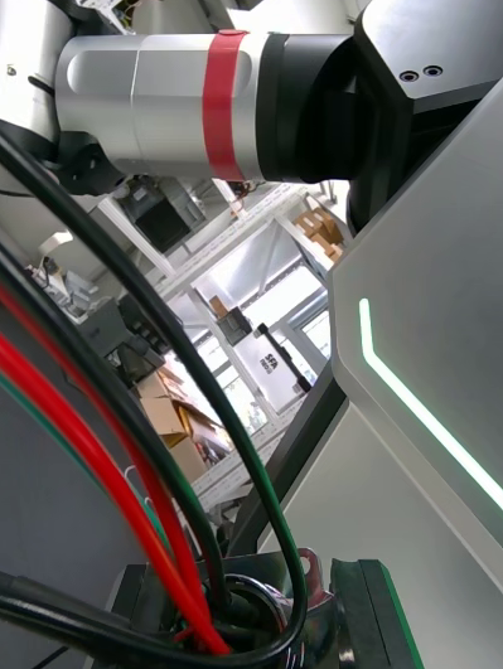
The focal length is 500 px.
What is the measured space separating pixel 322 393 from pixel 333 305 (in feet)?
0.127

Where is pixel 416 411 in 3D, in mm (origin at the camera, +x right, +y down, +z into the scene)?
(50, 23, 147)

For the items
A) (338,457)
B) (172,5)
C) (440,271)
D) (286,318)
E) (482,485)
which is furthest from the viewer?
(286,318)

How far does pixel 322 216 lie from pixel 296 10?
1.291m

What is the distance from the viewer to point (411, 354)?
0.155 m

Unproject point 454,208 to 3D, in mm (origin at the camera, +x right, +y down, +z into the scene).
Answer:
(65, -40, 158)

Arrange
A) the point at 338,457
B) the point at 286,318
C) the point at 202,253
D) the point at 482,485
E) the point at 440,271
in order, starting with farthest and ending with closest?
the point at 286,318 > the point at 202,253 > the point at 338,457 > the point at 440,271 > the point at 482,485

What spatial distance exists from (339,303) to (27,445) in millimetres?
2186

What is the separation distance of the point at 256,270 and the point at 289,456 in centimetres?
353.8

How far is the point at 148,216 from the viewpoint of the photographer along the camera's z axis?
2632 mm

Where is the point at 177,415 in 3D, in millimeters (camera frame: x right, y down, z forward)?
(-528, 577, 3522)

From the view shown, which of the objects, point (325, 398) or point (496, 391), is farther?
point (325, 398)

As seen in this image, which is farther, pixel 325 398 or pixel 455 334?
pixel 325 398

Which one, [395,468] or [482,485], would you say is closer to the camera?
[482,485]

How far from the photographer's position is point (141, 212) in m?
2.603

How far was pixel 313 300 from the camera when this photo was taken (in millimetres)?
3806

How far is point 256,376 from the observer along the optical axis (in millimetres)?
3483

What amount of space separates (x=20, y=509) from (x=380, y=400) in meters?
1.962

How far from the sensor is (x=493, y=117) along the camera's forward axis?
0.156 m

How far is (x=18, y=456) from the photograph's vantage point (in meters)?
1.979

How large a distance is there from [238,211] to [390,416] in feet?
10.757

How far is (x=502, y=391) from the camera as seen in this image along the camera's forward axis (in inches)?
5.21

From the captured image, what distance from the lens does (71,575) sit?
1.821 meters
